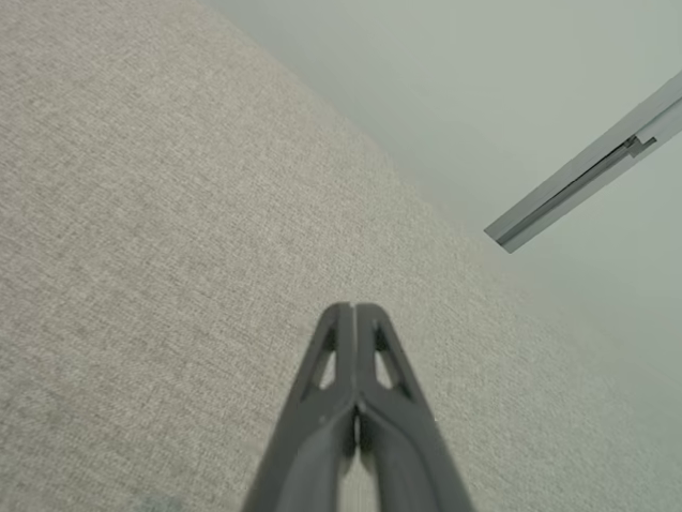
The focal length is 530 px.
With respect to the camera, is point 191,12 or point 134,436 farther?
point 191,12

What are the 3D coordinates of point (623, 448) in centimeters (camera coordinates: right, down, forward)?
(19.8, 13.4, 34.8)

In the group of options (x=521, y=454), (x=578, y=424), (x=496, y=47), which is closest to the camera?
(x=521, y=454)

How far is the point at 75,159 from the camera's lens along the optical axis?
0.208m

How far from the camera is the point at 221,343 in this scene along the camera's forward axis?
195 millimetres

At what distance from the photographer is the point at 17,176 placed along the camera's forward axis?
7.39 inches

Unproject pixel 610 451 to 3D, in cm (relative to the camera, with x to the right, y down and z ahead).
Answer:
(17.9, 12.9, 33.1)

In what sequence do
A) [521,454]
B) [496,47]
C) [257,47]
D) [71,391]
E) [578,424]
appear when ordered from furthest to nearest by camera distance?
[496,47] → [257,47] → [578,424] → [521,454] → [71,391]

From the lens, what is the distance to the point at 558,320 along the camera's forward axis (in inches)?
16.42

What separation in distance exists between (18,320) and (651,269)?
848 millimetres

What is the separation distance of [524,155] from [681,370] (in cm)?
50.8

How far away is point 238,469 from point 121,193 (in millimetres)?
116

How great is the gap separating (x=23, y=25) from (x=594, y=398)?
0.403 m

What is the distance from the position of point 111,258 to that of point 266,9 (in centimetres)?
56.0

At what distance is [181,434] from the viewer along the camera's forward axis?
0.166 metres

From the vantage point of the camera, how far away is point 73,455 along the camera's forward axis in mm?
145

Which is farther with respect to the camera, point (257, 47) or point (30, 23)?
point (257, 47)

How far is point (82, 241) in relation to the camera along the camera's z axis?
0.187m

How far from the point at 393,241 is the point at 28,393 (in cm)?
21.8

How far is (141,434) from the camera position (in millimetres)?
159

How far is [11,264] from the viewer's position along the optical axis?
167 mm

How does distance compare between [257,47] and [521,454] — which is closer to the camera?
[521,454]

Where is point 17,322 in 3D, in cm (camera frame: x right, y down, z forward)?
(-9.5, 2.0, 15.7)
